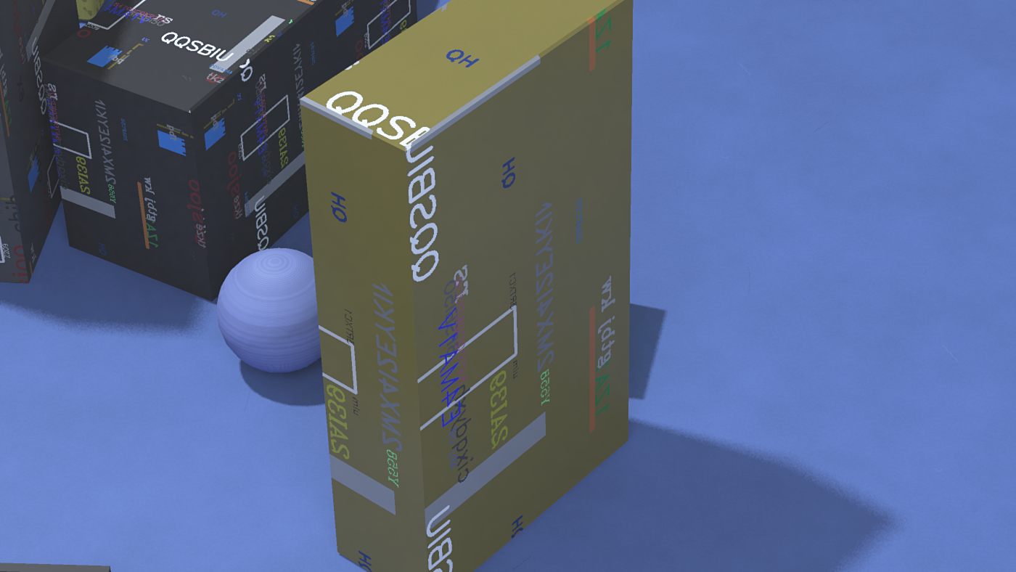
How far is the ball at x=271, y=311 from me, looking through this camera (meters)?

0.846

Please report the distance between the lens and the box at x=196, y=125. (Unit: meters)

0.857

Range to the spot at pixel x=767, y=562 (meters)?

0.801

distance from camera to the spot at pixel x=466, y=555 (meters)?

0.793

